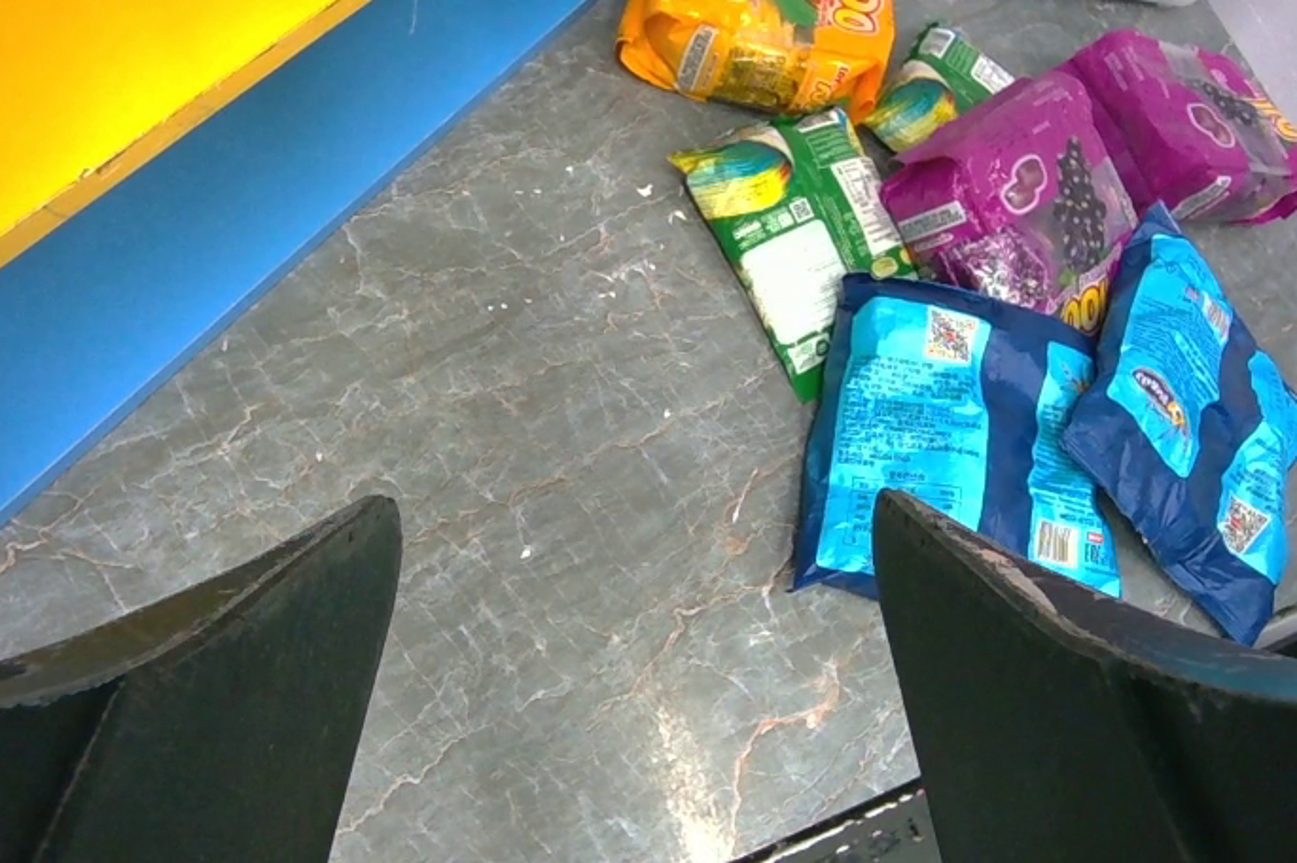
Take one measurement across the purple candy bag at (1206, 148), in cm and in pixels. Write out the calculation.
Real span ≈ 15.6 cm
Edges: (1146, 36), (1247, 223)
Span in pixels = √((1247 - 1146)² + (223 - 36)²) = 213 px
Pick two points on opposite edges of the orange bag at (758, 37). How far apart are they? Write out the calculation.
Real span ≈ 16.8 cm
Edges: (620, 37), (892, 37)
Span in pixels = 892 - 620 = 272 px
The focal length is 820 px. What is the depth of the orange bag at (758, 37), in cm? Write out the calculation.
Depth = focal length × real span / span in pixels = 820 × 16.8 / 272 = 50.6 cm
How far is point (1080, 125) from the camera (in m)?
0.483
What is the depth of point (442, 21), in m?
0.481
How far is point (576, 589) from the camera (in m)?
0.391
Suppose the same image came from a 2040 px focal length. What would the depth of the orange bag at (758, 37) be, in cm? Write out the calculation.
Depth = focal length × real span / span in pixels = 2040 × 16.8 / 272 = 126.0 cm
